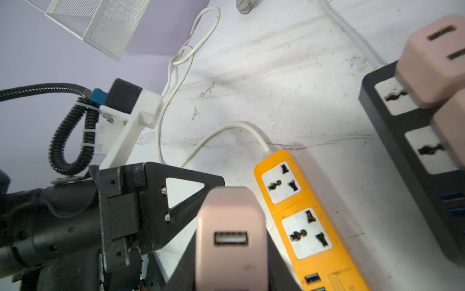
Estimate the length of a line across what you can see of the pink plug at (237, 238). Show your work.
True size ≈ 2.5 cm
Edge pixels: (196, 238), (267, 238)
Size in the image = 267 − 196 = 71 px
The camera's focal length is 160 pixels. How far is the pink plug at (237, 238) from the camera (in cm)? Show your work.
Depth = focal length × true size ÷ size in the image = 160 × 2.5 ÷ 71 = 5.6 cm
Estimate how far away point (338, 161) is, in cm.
18.4
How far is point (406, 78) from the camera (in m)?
0.136
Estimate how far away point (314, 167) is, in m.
0.196
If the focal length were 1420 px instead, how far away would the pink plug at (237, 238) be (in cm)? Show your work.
Depth = focal length × true size ÷ size in the image = 1420 × 2.5 ÷ 71 = 50.0 cm
